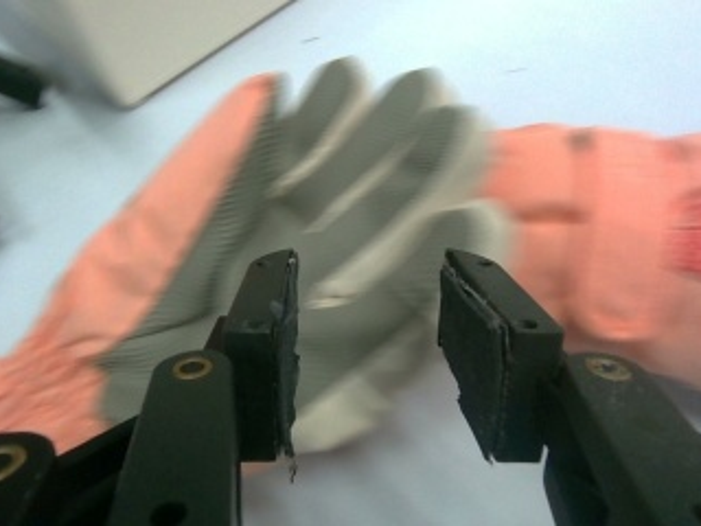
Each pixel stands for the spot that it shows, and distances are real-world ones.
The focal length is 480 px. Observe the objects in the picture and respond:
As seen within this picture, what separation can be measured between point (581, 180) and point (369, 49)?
0.524 ft

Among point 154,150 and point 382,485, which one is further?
point 154,150

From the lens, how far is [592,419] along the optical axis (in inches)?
2.44

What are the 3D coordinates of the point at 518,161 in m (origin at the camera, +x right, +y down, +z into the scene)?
(0.054, -0.033, 0.156)

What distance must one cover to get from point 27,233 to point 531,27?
10.90 inches

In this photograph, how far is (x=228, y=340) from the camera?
73mm

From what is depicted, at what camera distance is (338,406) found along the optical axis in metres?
0.138

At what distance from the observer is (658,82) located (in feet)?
0.753

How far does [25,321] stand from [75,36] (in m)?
0.138

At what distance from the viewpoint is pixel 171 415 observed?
0.061 meters

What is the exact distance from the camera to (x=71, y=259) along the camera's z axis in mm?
210

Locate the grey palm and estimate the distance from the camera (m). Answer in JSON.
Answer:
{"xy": [364, 329], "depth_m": 0.145}

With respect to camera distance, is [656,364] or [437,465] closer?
[656,364]

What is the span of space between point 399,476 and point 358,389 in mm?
36

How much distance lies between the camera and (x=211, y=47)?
0.882 feet

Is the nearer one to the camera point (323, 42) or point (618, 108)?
point (618, 108)

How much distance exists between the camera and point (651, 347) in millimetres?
138

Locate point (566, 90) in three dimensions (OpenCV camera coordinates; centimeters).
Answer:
(10.3, -8.3, 23.2)
